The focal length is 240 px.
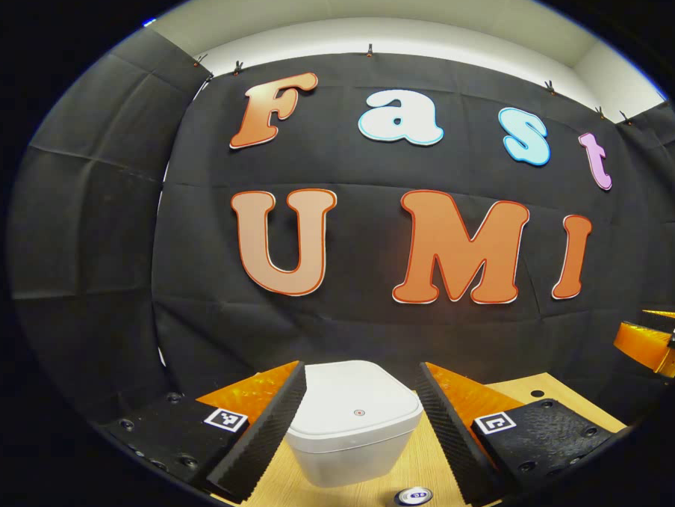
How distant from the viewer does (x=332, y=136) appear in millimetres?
601

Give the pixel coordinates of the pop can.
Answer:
(413, 496)

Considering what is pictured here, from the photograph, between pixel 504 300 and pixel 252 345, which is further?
pixel 252 345

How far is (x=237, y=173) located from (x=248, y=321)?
52.0 centimetres

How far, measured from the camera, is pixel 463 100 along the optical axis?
21.41 inches

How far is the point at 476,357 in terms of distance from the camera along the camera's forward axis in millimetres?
592

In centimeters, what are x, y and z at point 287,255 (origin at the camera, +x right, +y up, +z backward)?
(-13.7, -0.6, -64.6)

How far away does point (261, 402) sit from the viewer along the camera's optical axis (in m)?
0.09

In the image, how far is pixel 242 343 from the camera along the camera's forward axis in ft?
2.35

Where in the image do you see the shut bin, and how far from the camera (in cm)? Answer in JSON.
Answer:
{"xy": [350, 423], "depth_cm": 25.5}

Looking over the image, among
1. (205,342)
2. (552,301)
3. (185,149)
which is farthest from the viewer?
(205,342)

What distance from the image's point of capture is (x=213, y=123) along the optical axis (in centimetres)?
63.7

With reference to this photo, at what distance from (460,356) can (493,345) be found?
114mm

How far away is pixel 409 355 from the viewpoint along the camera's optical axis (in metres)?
0.63

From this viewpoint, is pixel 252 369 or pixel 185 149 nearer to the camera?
pixel 185 149

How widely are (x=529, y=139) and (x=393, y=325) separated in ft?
2.65

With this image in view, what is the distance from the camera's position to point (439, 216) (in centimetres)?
55.5

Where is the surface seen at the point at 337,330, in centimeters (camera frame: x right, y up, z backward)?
(-0.2, -24.8, -65.2)

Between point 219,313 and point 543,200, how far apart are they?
109.4 centimetres
